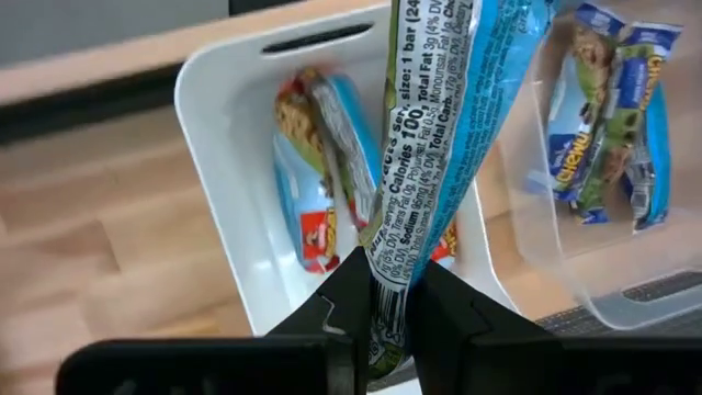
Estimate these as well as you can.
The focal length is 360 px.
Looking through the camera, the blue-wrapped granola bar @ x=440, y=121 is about 7 centimetres away.
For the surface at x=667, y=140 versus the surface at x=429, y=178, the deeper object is the surface at x=667, y=140.
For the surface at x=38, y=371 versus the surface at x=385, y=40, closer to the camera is the surface at x=385, y=40.
